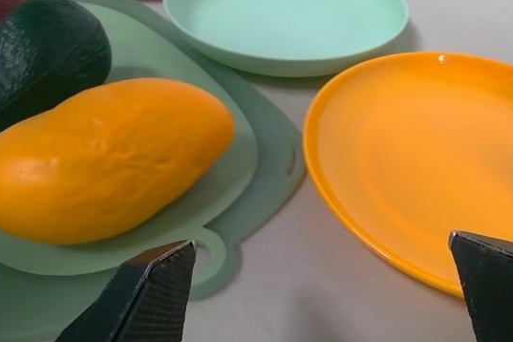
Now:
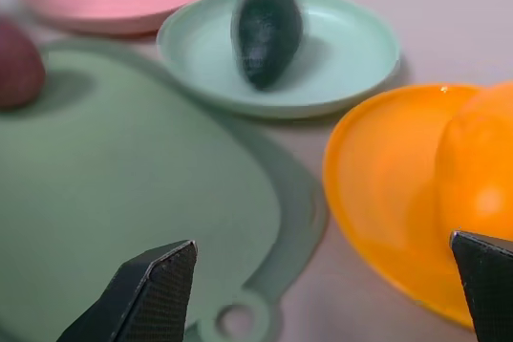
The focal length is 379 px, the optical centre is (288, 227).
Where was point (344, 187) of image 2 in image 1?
[325, 142]
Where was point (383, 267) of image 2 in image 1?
[349, 219]
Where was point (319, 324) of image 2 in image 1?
[276, 271]
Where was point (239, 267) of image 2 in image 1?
[204, 209]
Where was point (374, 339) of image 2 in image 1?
[332, 291]
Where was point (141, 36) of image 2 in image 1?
out of view
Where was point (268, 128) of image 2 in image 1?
[261, 83]
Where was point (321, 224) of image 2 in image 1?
[297, 177]
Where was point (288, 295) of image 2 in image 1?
[250, 240]
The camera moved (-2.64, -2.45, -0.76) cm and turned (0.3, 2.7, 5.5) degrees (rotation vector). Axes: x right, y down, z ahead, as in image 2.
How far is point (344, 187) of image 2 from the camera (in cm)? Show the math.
Match in image 1: (325, 142)
Lens distortion: small
Corrected for the turn = (325, 142) rotated by (-0.3, -2.7, -5.5) degrees = (299, 142)
Disparity in x = 299 − 344 = -45 px
Pixels from centre = 299 − 288 = 11 px
Depth = (focal length × move right − pixels from centre × move ahead) ÷ disparity = (379 × (-2.64) − 11 × (-0.76)) ÷ (-45) = (-1000.56 − (-8.36)) ÷ (-45) = -992.2 ÷ (-45) = 22.0 cm
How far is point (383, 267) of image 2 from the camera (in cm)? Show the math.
Match in image 1: (349, 219)
Lens distortion: small
Corrected for the turn = (349, 219) rotated by (-0.3, -2.7, -5.5) degrees = (330, 216)
Disparity in x = 330 − 383 = -53 px
Pixels from centre = 330 − 288 = 42 px
Depth = (focal length × move right − pixels from centre × move ahead) ÷ disparity = (379 × (-2.64) − 42 × (-0.76)) ÷ (-53) = (-1000.56 − (-31.92)) ÷ (-53) = -968.64 ÷ (-53) = 18.3 cm
